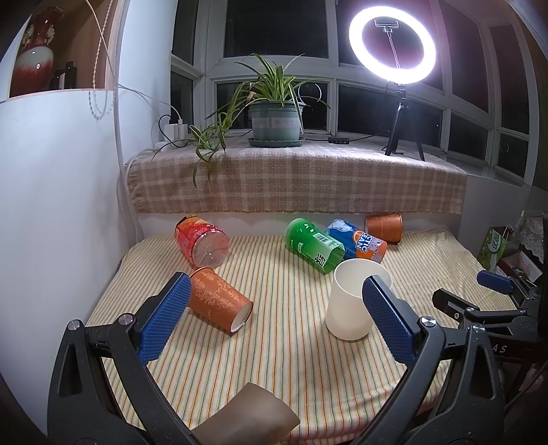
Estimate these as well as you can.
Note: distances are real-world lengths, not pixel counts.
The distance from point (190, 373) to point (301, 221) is 338 millimetres.
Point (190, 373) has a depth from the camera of 193 millimetres.
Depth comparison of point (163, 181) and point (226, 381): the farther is point (163, 181).
